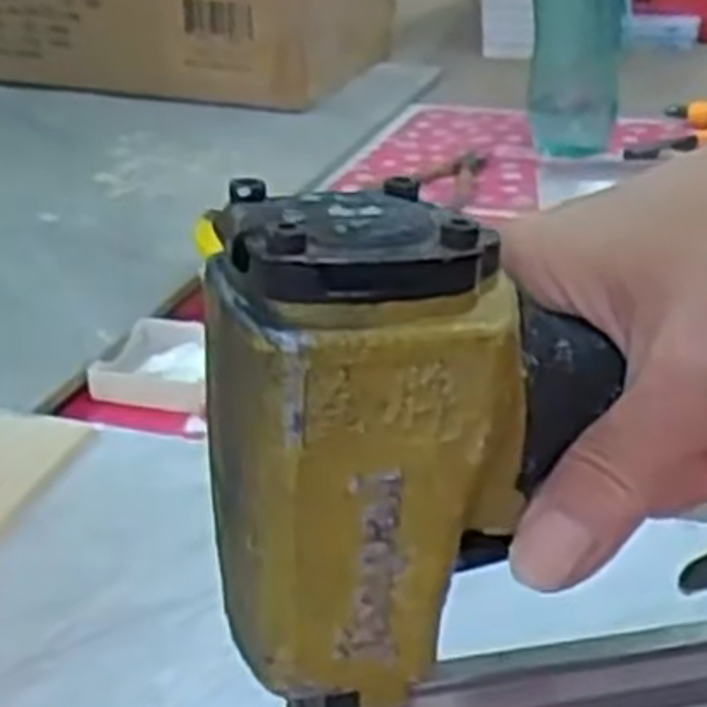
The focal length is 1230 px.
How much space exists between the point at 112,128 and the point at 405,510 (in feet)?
3.174

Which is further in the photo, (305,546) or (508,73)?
(508,73)

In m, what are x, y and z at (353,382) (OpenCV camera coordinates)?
(0.000, 0.006, 0.242)

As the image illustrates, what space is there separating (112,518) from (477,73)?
38.15 inches

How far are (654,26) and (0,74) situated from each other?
2.408 feet

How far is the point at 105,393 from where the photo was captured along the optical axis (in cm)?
71.3

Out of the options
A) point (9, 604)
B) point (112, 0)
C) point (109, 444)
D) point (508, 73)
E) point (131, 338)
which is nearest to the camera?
point (9, 604)

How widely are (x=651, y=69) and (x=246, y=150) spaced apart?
546mm

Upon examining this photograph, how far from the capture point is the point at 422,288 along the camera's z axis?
244 mm

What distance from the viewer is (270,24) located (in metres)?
1.182

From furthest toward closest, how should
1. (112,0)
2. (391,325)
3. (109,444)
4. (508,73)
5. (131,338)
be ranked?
(508,73), (112,0), (131,338), (109,444), (391,325)

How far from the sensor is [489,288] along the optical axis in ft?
0.860

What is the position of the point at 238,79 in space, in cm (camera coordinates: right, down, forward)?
(-11.4, -27.0, 120.0)

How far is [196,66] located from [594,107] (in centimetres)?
39.0

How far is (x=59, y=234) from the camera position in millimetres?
907

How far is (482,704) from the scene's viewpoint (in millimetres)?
310

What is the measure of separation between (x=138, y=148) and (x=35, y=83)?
0.838ft

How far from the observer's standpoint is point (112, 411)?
0.698 metres

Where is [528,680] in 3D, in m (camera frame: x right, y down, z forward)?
(0.044, 0.082, 0.314)

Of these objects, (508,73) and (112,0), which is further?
(508,73)

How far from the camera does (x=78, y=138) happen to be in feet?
3.762

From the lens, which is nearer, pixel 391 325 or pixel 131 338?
pixel 391 325

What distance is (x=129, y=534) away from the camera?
1.821 feet
